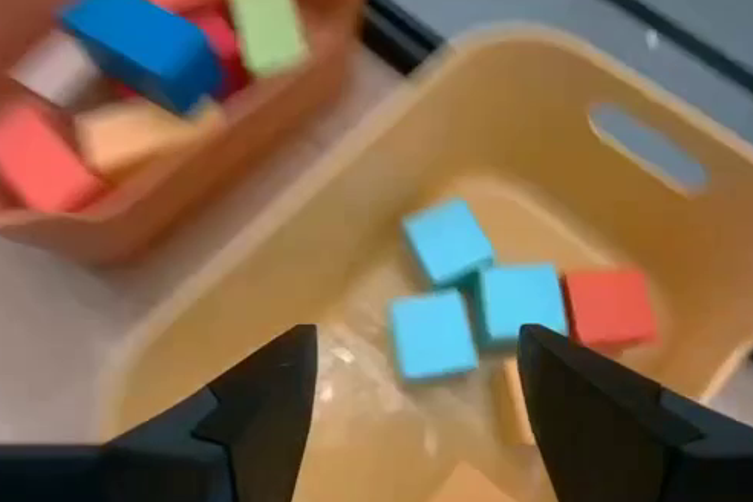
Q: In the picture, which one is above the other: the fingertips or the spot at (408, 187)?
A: The spot at (408, 187) appears above the fingertips in the picture.
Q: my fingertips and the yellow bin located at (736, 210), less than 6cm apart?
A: No.
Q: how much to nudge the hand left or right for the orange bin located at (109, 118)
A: Should be 13.0cm left.
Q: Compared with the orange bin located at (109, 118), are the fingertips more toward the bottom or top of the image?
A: The fingertips are nearer the bottom of the image than the orange bin located at (109, 118).
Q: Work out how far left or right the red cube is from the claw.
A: 7.9cm right to line up with the red cube.
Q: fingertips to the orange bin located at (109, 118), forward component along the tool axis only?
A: 13.6cm.
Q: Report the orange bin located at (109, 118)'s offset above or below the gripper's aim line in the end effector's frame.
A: A correction of 3.7cm up.
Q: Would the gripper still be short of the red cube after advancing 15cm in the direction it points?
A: No.
